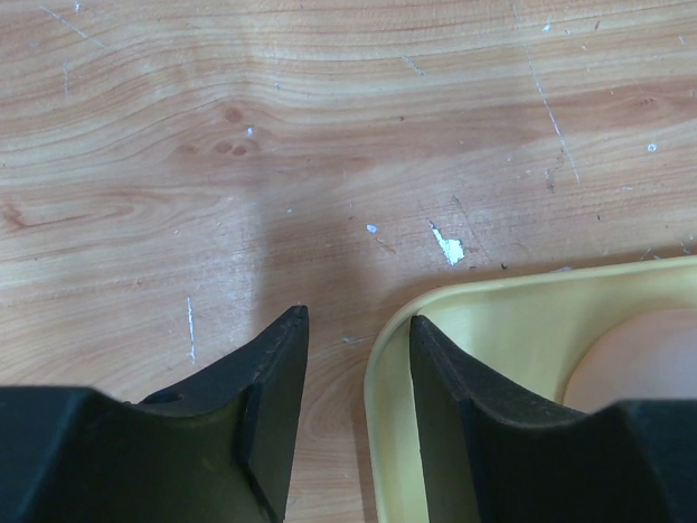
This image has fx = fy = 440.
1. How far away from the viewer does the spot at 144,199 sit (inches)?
roughly 5.7 in
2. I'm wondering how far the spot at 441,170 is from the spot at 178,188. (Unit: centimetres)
roughly 8.8 cm
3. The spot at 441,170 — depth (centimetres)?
roughly 14.9 cm
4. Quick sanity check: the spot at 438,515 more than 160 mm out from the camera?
no
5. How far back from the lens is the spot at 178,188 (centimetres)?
roughly 14.5 cm
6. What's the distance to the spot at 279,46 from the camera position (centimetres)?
roughly 14.1 cm
